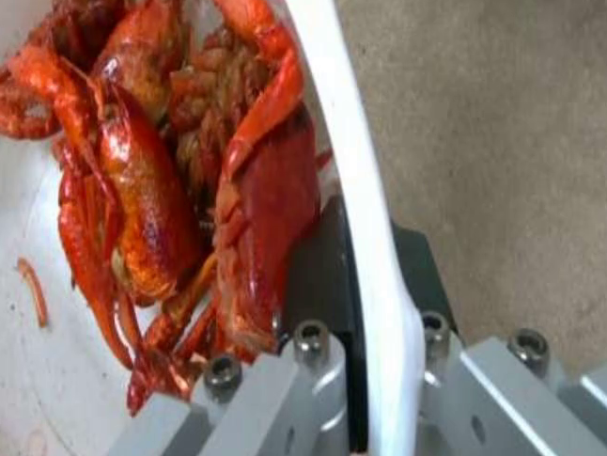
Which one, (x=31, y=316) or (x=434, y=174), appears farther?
(x=434, y=174)

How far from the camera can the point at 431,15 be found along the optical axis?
67.2 centimetres

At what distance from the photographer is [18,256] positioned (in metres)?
0.208

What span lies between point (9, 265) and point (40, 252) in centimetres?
1.4

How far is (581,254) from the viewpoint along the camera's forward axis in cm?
60.5

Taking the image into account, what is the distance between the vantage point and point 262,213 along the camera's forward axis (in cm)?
12.8

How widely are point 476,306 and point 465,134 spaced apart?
18.9cm

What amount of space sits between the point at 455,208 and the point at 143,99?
58.9 cm

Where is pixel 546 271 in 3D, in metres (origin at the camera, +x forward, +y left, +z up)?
(0.625, -0.334, -0.044)

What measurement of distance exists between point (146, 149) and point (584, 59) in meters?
0.626

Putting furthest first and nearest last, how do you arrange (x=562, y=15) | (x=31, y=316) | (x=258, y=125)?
(x=562, y=15) → (x=31, y=316) → (x=258, y=125)

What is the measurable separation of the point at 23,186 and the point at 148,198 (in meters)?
0.091

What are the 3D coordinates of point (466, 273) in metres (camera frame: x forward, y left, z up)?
(0.675, -0.241, -0.049)

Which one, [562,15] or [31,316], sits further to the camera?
[562,15]

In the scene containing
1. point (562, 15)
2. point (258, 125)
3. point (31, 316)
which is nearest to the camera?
point (258, 125)

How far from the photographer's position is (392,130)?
0.712 metres

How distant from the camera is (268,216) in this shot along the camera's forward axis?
128 millimetres

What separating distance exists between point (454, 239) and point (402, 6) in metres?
0.279

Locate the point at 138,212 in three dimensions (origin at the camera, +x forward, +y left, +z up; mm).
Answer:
(155, 55, 4)

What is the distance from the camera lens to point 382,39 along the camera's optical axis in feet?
2.323

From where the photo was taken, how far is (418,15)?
0.681 metres

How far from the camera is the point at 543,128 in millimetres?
615

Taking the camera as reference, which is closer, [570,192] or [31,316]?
[31,316]
